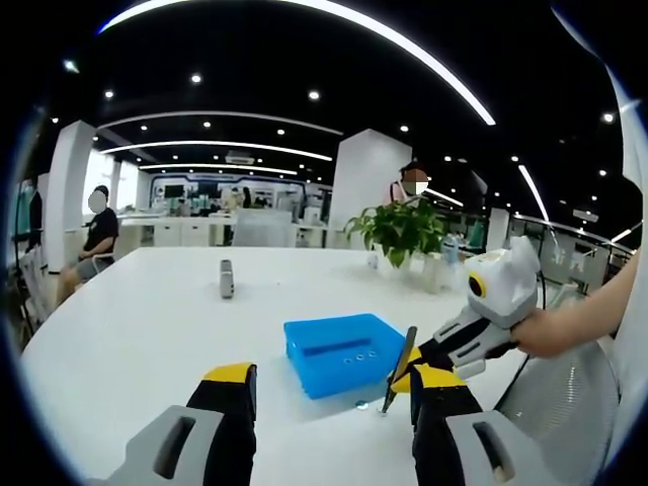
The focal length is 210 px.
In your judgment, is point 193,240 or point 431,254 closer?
point 431,254

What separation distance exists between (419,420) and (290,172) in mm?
5222

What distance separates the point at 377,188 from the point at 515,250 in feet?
10.341

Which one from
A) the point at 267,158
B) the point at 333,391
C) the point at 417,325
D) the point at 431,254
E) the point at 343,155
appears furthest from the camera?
the point at 267,158

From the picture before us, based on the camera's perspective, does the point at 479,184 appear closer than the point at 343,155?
Yes

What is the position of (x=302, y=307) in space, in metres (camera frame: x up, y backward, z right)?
(-0.103, -0.490, -0.078)

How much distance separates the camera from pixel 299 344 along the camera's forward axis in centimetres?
32.0

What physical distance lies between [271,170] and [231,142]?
4.083ft

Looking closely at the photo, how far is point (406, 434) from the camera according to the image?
6.96 inches

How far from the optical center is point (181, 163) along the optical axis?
12.475 ft

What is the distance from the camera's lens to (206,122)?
2757mm

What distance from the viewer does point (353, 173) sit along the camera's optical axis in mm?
3190

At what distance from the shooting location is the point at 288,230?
1.737 m

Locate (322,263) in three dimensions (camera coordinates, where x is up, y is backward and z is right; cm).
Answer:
(-0.3, -92.6, -5.6)

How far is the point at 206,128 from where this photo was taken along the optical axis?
3.018 m

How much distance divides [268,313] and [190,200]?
5.106 m

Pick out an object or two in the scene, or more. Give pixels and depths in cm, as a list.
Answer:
- tweezers [400,372]: 19.2 cm
- container [339,354]: 32.6 cm
- small washer [361,406]: 22.3 cm
- potted plant [400,228]: 69.5 cm

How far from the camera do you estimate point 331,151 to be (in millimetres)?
4499
